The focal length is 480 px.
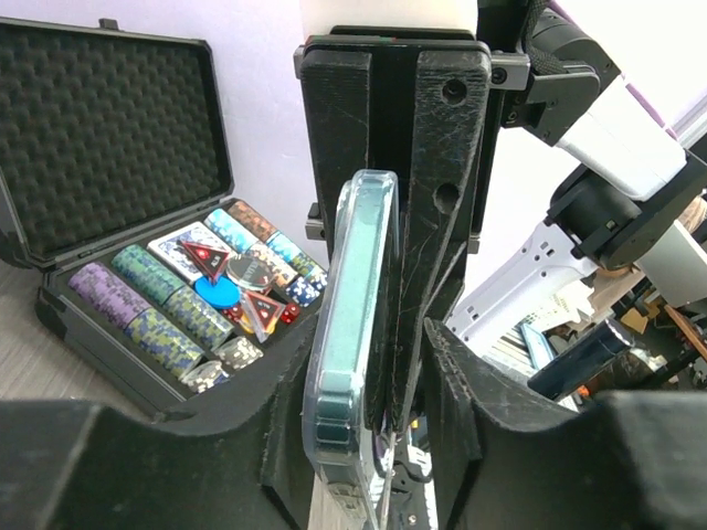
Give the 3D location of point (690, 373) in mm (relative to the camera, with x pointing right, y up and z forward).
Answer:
(2244, -724, 3016)

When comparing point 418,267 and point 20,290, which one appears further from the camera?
point 20,290

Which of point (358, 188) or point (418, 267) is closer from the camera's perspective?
point (358, 188)

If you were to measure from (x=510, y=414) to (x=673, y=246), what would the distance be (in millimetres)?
1153

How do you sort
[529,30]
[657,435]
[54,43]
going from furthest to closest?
[54,43] → [529,30] → [657,435]

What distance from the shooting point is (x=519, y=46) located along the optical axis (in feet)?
0.766

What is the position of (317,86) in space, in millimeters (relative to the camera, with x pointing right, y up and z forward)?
(-11, 56, 151)

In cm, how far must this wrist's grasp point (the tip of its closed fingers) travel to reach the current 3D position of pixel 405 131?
6.8

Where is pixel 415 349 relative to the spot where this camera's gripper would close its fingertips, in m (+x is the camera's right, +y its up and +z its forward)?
(0.016, -0.010, 0.012)

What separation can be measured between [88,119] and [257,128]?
0.252 metres

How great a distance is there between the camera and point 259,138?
72.9 centimetres

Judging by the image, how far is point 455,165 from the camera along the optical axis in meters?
0.152

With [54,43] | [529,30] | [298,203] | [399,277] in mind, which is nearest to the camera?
[399,277]

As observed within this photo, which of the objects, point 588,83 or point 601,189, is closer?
point 588,83

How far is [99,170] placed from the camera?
528mm

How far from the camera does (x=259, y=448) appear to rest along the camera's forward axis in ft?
0.206

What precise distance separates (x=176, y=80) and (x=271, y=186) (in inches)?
8.35

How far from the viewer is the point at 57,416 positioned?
3.5 centimetres

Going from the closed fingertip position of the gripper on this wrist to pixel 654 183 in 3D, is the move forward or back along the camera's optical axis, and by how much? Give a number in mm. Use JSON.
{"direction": "forward", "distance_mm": 247}

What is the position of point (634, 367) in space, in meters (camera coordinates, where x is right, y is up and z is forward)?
(1.873, -0.680, 3.051)

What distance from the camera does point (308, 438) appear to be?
9.0 centimetres

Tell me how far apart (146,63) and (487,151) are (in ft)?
1.712

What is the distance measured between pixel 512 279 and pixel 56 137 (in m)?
0.485

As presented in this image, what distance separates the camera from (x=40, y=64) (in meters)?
0.456

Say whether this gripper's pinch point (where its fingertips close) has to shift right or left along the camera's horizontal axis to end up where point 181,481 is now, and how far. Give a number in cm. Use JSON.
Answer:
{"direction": "left", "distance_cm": 2.3}

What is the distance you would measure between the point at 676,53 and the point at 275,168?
609 millimetres

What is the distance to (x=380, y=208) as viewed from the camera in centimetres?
11.6
